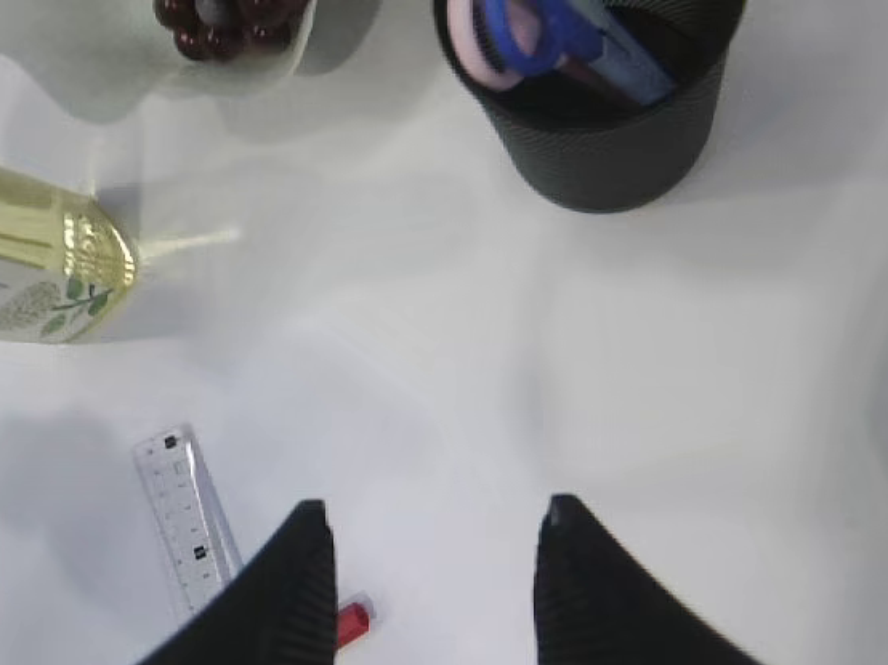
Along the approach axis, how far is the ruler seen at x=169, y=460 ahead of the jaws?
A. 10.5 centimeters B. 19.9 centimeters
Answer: B.
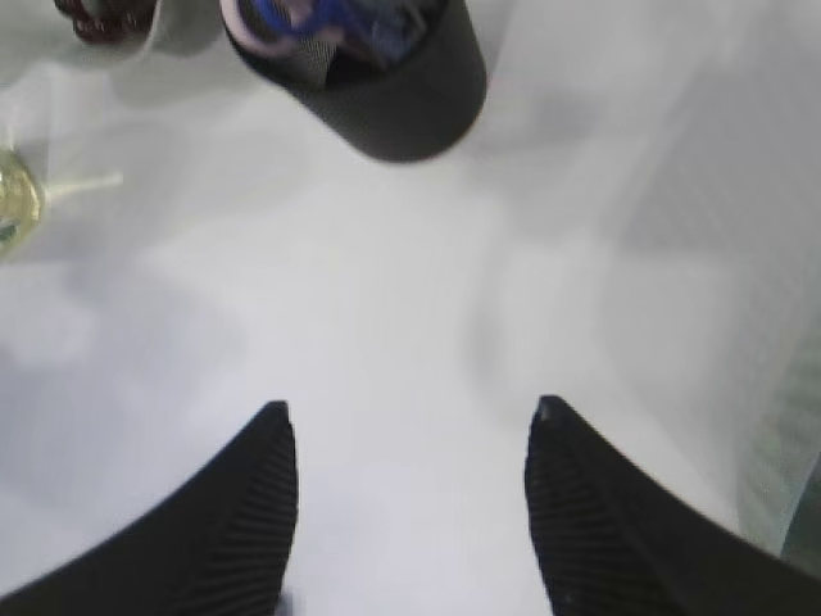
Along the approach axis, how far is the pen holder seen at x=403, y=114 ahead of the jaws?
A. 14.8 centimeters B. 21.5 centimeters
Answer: A.
